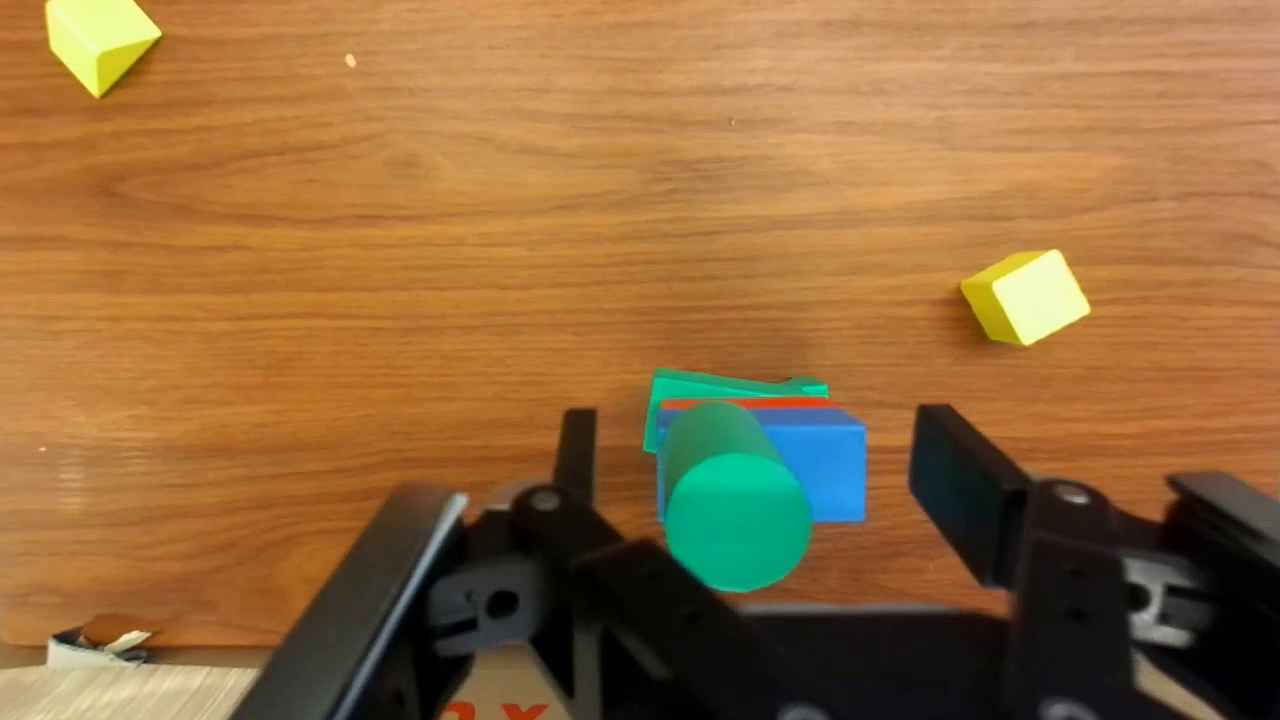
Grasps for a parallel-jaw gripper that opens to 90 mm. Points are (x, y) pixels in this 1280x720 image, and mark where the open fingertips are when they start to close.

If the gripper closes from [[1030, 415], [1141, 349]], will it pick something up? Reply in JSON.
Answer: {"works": false, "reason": "misses"}

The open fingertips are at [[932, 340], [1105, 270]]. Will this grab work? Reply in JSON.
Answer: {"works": true}

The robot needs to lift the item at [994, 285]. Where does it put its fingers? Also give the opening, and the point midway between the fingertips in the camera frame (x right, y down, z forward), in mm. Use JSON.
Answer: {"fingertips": [[977, 234], [1047, 358]], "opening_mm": 61, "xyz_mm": [157, -28, 311]}

